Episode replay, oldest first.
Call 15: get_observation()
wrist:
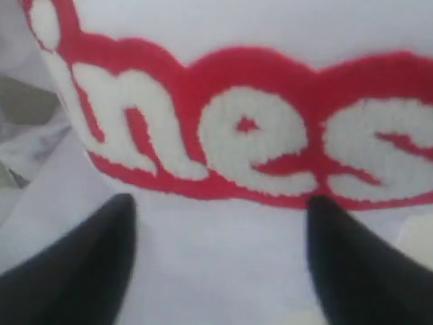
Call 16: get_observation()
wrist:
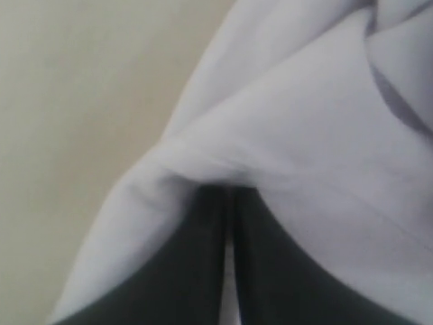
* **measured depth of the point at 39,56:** 0.101 metres
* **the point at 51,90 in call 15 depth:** 0.306 metres
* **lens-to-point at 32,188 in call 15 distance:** 0.300 metres
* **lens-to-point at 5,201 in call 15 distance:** 0.295 metres
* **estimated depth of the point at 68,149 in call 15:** 0.308 metres
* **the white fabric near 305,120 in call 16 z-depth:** 0.114 metres
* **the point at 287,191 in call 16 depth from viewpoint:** 0.122 metres
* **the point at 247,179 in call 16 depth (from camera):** 0.118 metres
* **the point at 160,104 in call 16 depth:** 0.107 metres
